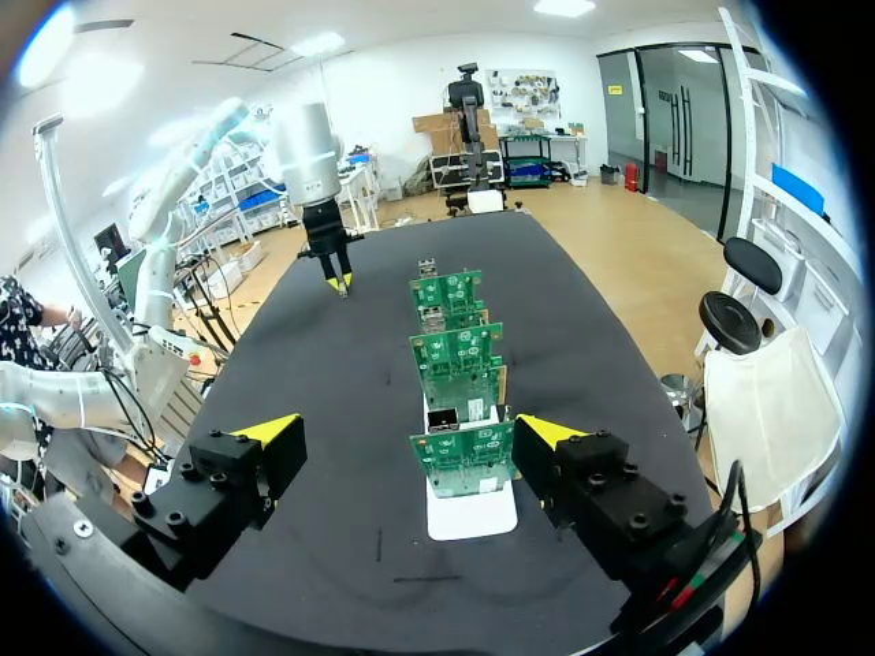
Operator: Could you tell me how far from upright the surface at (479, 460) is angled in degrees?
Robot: 1
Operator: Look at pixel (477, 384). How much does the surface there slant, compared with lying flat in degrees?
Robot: 89
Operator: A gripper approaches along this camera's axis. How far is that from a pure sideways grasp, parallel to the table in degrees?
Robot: 40
